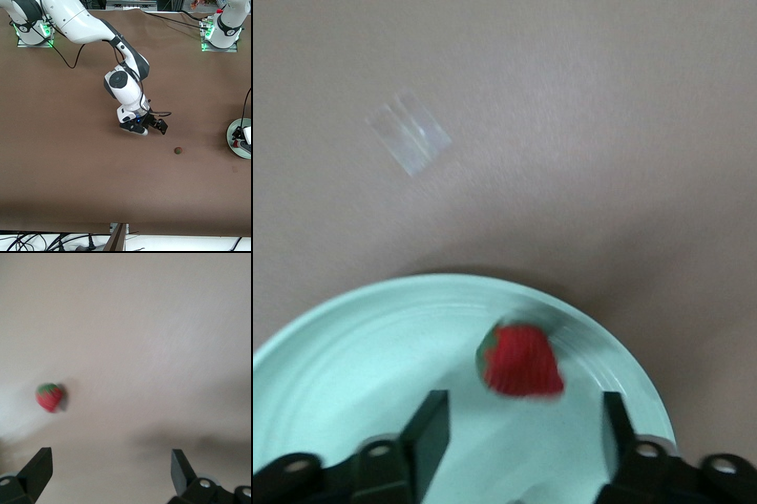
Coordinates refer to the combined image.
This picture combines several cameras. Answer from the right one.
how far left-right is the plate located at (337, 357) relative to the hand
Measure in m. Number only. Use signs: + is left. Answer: +0.081
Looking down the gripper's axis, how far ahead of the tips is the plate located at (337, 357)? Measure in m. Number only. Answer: 0.010
